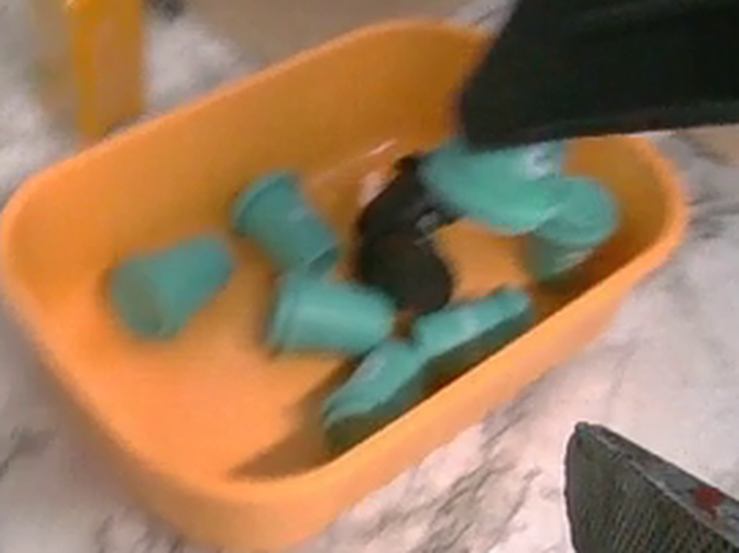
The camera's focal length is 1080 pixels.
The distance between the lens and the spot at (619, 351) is eighteen inches.
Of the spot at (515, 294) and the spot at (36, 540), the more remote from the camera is the spot at (515, 294).
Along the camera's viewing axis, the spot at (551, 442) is sixteen inches out.
